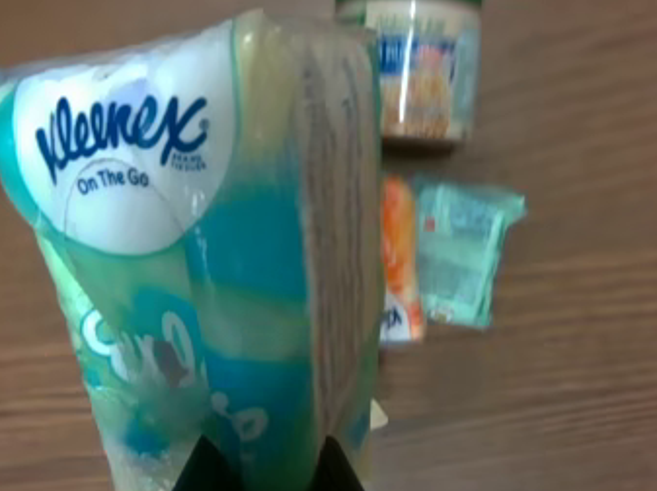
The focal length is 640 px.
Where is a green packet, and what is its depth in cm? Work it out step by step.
Position in the image: (470, 213)
Opposite edges: (452, 322), (470, 185)
Size in pixels = sqrt((470 - 452)^2 + (322 - 185)^2) = 138 px
Real size: about 6.7 cm
Depth = focal length * real size / size in pixels = 640 * 6.7 / 138 = 31.1 cm
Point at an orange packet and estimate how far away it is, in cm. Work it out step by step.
Position in the image: (404, 314)
Opposite edges: (402, 180), (402, 341)
Size in pixels = 341 - 180 = 161 px
Real size: about 7.4 cm
Depth = focal length * real size / size in pixels = 640 * 7.4 / 161 = 29.4 cm
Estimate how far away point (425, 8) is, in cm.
26.0
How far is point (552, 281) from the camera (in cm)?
33.4
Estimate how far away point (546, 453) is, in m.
0.34
